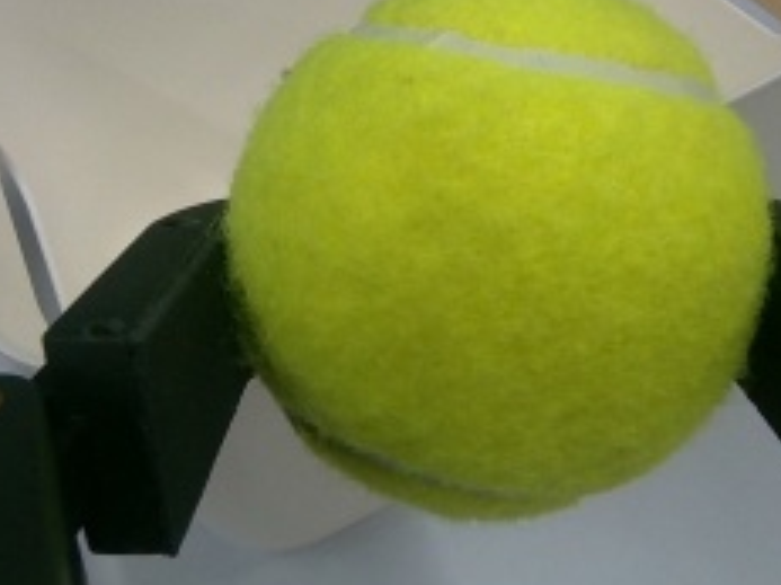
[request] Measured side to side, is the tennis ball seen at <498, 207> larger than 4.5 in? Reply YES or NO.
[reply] NO
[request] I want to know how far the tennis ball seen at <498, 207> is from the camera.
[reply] 0.071 m
